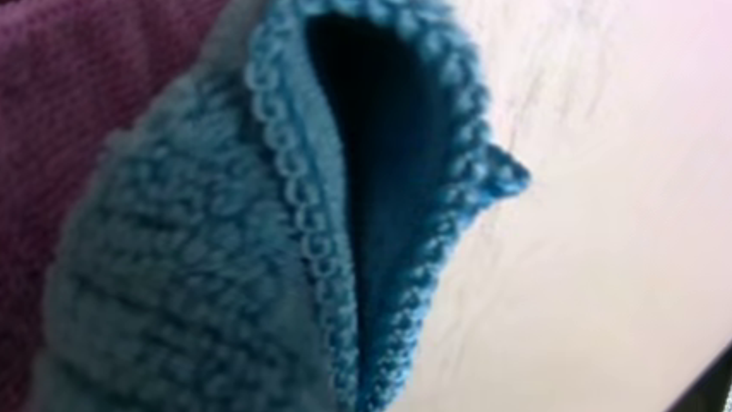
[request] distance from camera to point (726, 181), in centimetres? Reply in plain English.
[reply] In camera coordinates, point (726, 181) has a depth of 39.6 centimetres.
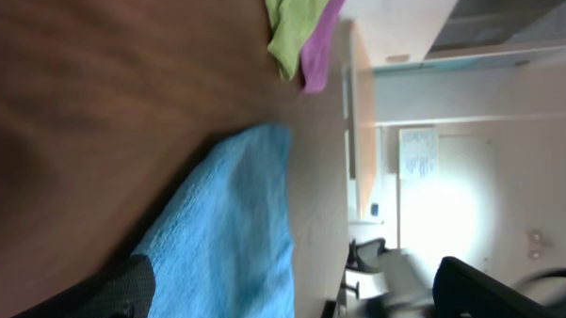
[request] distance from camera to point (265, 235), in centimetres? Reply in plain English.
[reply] In camera coordinates, point (265, 235) has a depth of 31.0 centimetres.
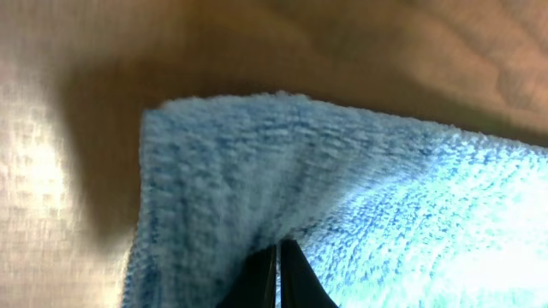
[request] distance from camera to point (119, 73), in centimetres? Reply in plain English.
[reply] In camera coordinates, point (119, 73) has a depth of 6.3 centimetres.
